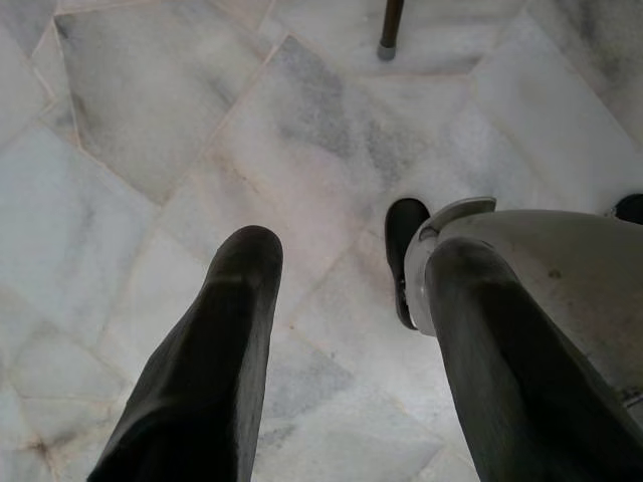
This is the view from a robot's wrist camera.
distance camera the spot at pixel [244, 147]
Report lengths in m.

Maybe 0.630m.

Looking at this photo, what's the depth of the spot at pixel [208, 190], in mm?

644mm.

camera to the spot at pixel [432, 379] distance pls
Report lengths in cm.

Close to 63.2cm.

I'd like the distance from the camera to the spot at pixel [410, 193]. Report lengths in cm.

60.9cm.

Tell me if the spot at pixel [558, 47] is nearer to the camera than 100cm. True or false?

true

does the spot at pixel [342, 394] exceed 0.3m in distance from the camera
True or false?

true

